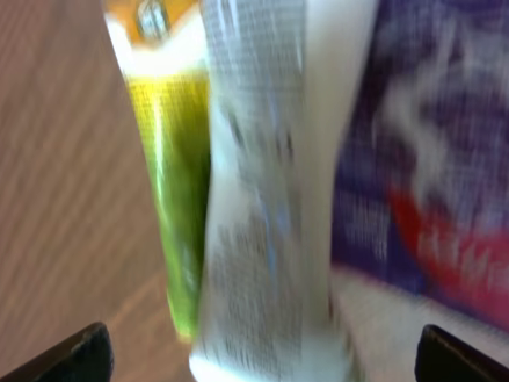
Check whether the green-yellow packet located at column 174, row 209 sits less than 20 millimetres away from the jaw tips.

No

